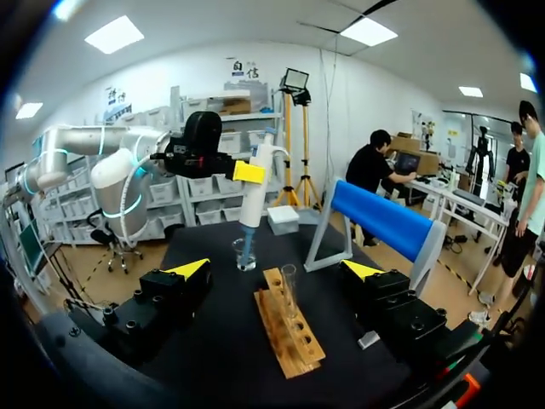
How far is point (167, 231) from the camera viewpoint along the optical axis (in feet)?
5.715

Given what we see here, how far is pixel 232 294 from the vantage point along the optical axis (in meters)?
0.418

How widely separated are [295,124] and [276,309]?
94.47 inches

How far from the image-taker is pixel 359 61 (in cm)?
227.0

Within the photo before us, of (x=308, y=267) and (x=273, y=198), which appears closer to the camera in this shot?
(x=308, y=267)

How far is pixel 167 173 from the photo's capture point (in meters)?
0.293

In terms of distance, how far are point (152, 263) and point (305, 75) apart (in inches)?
101.90

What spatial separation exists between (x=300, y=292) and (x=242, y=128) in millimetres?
2140

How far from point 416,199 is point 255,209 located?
138.67 inches

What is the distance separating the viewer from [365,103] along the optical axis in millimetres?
2552

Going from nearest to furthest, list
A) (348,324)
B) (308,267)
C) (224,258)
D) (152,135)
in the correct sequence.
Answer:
(152,135) < (348,324) < (308,267) < (224,258)

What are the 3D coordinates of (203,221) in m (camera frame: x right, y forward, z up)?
(-0.864, 2.025, -0.265)

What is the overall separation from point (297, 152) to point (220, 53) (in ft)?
6.093

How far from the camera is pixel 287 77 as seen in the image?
1.449 metres

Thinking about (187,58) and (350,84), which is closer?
(187,58)

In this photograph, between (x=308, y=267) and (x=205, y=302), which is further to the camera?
(x=308, y=267)

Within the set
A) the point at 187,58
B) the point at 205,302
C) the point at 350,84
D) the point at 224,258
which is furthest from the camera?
the point at 350,84

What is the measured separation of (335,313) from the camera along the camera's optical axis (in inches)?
13.40

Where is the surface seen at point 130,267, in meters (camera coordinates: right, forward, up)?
(-1.625, 1.408, -0.762)

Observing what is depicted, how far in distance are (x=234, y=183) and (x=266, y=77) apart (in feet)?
5.054

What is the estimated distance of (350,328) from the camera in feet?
0.956

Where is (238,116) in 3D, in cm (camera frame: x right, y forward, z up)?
(-38.5, 169.5, 85.4)

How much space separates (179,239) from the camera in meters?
0.677
